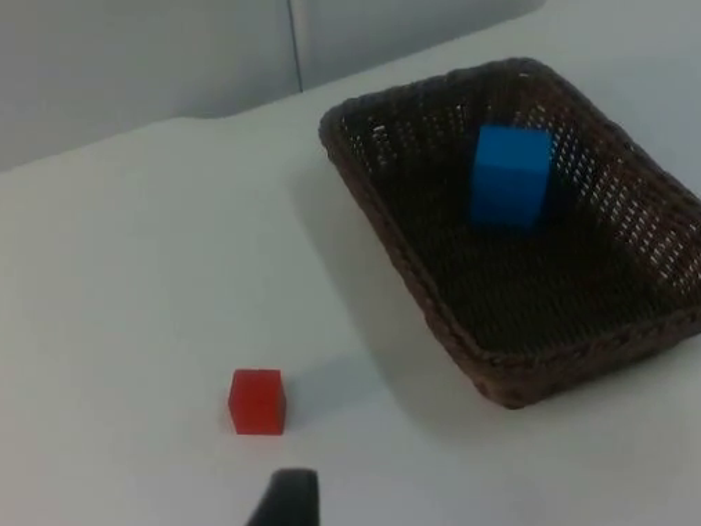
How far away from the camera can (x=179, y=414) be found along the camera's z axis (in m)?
0.52

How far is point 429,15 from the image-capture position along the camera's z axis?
0.85 metres

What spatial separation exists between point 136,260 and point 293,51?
27.7 centimetres

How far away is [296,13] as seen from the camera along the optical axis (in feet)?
2.54

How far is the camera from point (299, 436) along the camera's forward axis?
0.50 meters

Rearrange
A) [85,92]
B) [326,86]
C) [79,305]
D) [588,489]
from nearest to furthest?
[588,489]
[79,305]
[85,92]
[326,86]

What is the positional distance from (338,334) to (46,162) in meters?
0.34

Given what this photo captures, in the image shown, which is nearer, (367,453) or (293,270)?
(367,453)

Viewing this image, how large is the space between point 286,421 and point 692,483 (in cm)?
22.9

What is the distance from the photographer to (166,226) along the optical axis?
2.164ft

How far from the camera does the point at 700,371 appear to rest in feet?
1.69

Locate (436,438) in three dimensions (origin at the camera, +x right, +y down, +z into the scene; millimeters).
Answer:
(50, 102, 494)

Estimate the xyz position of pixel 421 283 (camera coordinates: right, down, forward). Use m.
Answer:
(0.041, 0.012, 0.496)

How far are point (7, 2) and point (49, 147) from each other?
0.14 meters

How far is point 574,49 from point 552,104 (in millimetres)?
188

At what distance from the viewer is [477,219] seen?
0.61m

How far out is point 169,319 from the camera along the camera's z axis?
0.58 meters

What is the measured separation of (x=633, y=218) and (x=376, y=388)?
207 millimetres

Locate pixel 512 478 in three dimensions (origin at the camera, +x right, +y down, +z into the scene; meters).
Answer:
(0.090, 0.119, 0.470)

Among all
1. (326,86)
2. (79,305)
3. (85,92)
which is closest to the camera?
(79,305)

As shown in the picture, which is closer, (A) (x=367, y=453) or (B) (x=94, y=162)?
(A) (x=367, y=453)

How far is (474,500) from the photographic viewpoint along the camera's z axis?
0.46 meters
